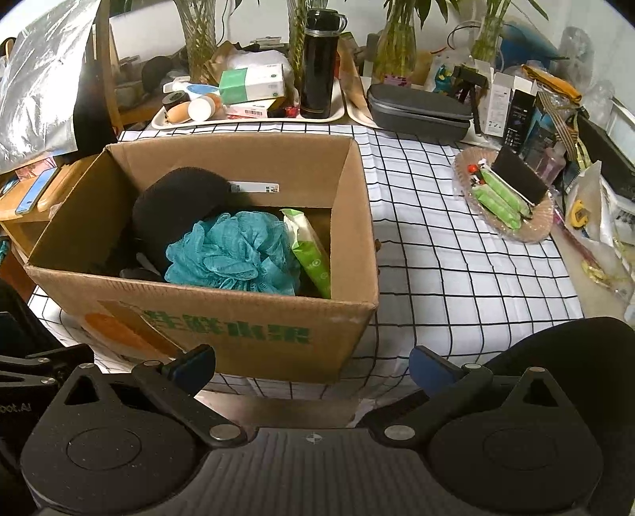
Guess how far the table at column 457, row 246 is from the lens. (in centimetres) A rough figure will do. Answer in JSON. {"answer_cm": 39}
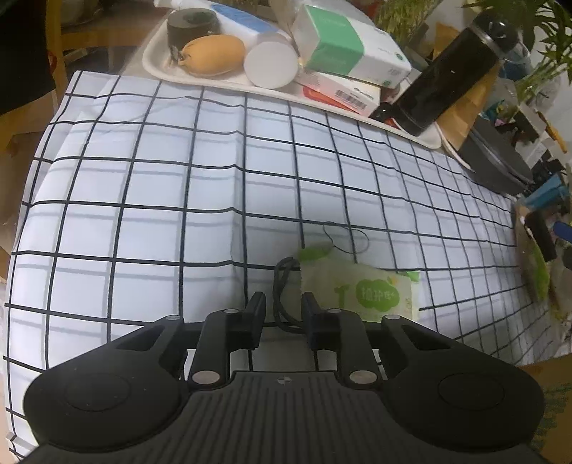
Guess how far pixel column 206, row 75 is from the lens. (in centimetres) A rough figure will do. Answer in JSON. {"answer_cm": 22}
